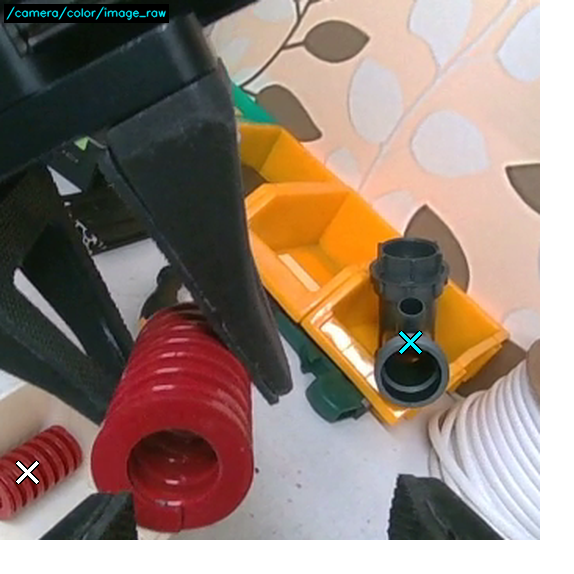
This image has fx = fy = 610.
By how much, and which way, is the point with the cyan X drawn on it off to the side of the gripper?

0.116 metres to the right, roughly.

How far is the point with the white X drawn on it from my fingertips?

That's about 0.264 metres.

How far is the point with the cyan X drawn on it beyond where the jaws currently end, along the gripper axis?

0.332 metres forward.

